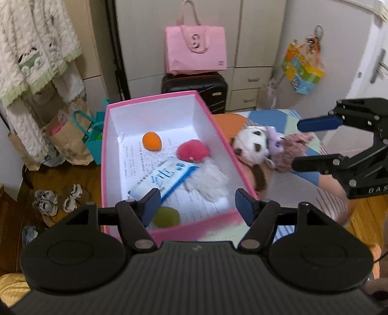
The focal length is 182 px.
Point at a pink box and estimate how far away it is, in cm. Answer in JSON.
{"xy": [104, 169], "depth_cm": 25.0}
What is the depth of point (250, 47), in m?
1.011
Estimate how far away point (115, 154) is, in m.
0.358
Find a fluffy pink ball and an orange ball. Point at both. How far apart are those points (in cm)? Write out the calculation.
Fluffy pink ball: at (192, 151), depth ≈ 37.1 cm
Orange ball: at (151, 141), depth ≈ 39.5 cm
Gap across the image ≈ 9.5 cm
Depth gap = 39.5 - 37.1 = 2.4 cm
Straight-line distance = sqrt(gap across the image^2 + depth gap^2) = sqrt(9.5^2 + 2.4^2) = 9.8 cm
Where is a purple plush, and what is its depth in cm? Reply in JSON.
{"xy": [275, 141], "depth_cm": 40.3}
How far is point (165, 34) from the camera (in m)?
0.780
